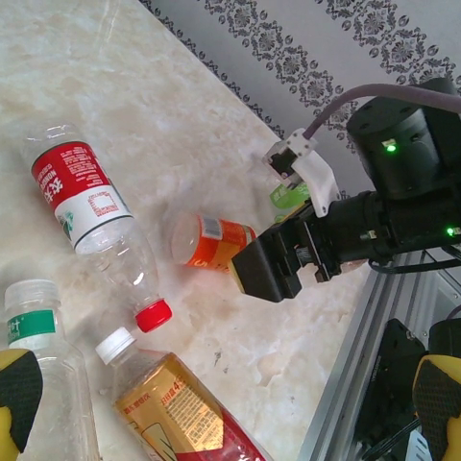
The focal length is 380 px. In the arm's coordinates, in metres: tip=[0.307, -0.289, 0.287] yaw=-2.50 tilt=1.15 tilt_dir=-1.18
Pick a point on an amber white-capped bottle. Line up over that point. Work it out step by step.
Amber white-capped bottle: at (175, 408)
Where the gripper would land: (50, 460)
Offset right in the picture ≈ 0.072 m
Offset up in the picture ≈ 0.033 m
Picture right, in the arm's axes = (cos(yaw), sin(yaw)) = (cos(-2.50), sin(-2.50)) = (-0.801, -0.598)
Picture up, in the arm's axes = (-sin(yaw), cos(yaw)) = (0.598, -0.801)
Move = offset right * picture right + offset up * picture up = 0.072 * (-0.801, -0.598) + 0.033 * (0.598, -0.801) = (-0.038, -0.069) m
New position = tip + move = (0.307, -0.289) + (-0.038, -0.069) = (0.269, -0.358) m
Length of the move = sqrt((-0.038)^2 + (-0.069)^2) = 0.079 m
Lined up to begin with (within 0.02 m)? 0.079 >= 0.02, so no
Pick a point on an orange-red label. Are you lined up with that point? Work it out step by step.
Orange-red label: at (212, 241)
Where the gripper would land: (50, 460)
Offset right in the picture ≈ 0.100 m
Offset up in the picture ≈ 0.199 m
Picture right, in the arm's axes = (cos(yaw), sin(yaw)) = (cos(-2.50), sin(-2.50)) = (-0.801, -0.598)
Picture up, in the arm's axes = (-sin(yaw), cos(yaw)) = (0.598, -0.801)
Move = offset right * picture right + offset up * picture up = 0.100 * (-0.801, -0.598) + 0.199 * (0.598, -0.801) = (0.039, -0.219) m
New position = tip + move = (0.307, -0.289) + (0.039, -0.219) = (0.346, -0.508) m
Length of the move = sqrt(0.039^2 + (-0.219)^2) = 0.222 m
Lined up (within 0.02 m)? 0.222 >= 0.02, so no
